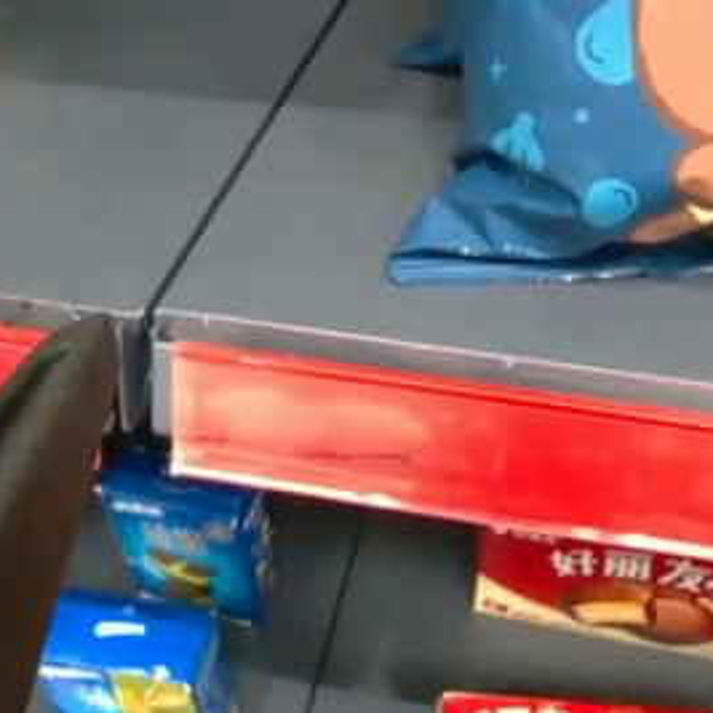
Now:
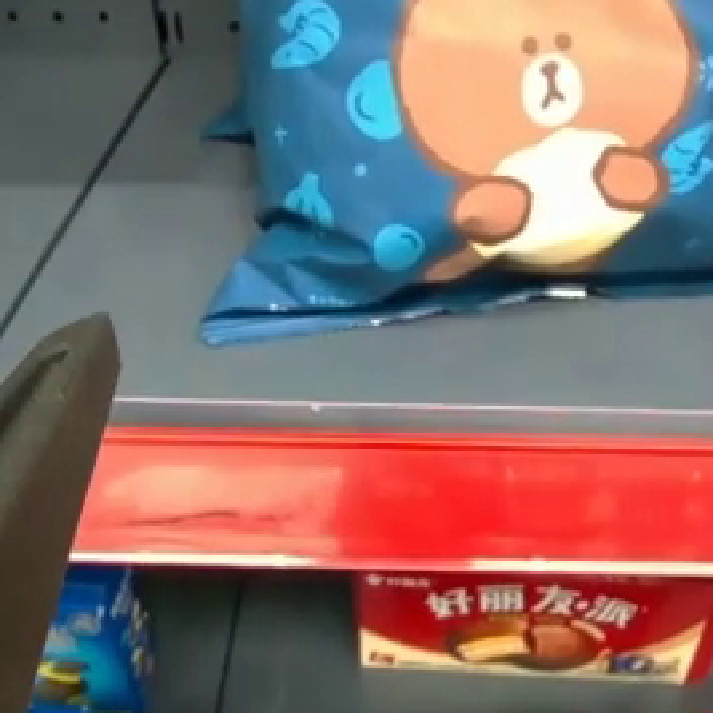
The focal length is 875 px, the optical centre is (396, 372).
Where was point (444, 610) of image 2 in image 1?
[567, 568]
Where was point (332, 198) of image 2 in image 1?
[545, 144]
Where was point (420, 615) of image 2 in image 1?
[541, 570]
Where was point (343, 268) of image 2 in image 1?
[545, 218]
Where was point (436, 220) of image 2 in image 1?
[656, 177]
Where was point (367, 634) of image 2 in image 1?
[484, 580]
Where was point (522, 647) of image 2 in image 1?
[640, 617]
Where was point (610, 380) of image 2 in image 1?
out of view
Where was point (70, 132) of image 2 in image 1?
[262, 48]
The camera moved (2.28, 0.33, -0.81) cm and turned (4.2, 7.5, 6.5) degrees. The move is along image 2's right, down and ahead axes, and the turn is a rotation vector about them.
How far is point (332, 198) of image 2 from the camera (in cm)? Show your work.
Match in image 1: (545, 144)
Lens distortion: small
Corrected for the turn = (545, 144) rotated by (-4.2, -7.5, -6.5) degrees = (405, 205)
Parallax in x = 405 - 332 = 73 px
Pixels from centre = 405 - 396 = 9 px
Depth = (focal length × move right - pixels from centre × move ahead) / parallax = (875 × 2.28 - 9 × (-0.81)) / 73 = (1995 - (-7.29)) / 73 = 2002.29 / 73 = 27.4 cm
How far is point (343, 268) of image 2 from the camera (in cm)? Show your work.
Match in image 1: (545, 218)
Lens distortion: small
Corrected for the turn = (545, 218) rotated by (-4.2, -7.5, -6.5) degrees = (414, 276)
Parallax in x = 414 - 343 = 71 px
Pixels from centre = 414 - 396 = 18 px
Depth = (focal length × move right - pixels from centre × move ahead) / parallax = (875 × 2.28 - 18 × (-0.81)) / 71 = (1995 - (-14.58)) / 71 = 2009.58 / 71 = 28.3 cm
